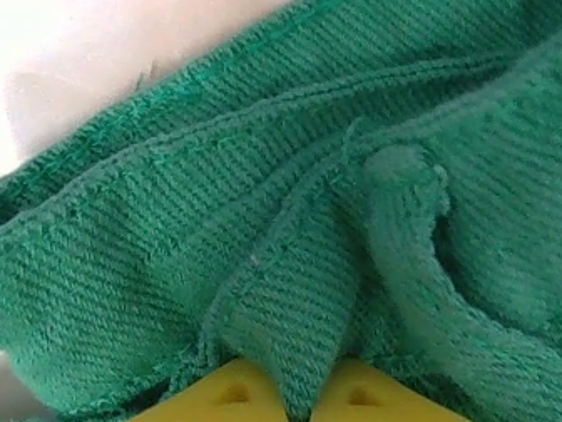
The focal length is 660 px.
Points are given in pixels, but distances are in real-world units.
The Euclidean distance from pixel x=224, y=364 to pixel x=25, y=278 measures 1.2 inches.
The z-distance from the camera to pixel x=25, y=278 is 3.6 inches.
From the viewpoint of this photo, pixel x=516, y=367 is 3.2 inches away.
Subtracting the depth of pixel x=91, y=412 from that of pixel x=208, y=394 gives -0.8 inches.
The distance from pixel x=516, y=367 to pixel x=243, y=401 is 1.3 inches.
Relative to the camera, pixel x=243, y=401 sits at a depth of 3.2 inches.
